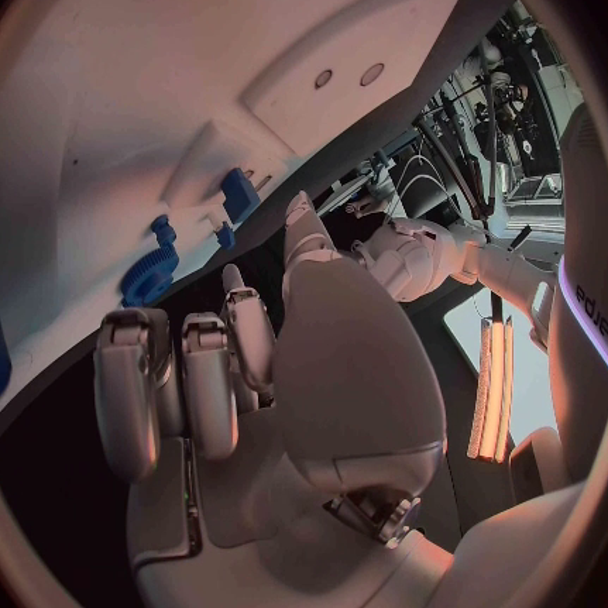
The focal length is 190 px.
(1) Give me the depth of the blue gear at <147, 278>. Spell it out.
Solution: Five inches.
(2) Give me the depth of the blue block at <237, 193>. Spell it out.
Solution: Four inches.
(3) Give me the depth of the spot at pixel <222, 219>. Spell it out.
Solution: Seven inches.
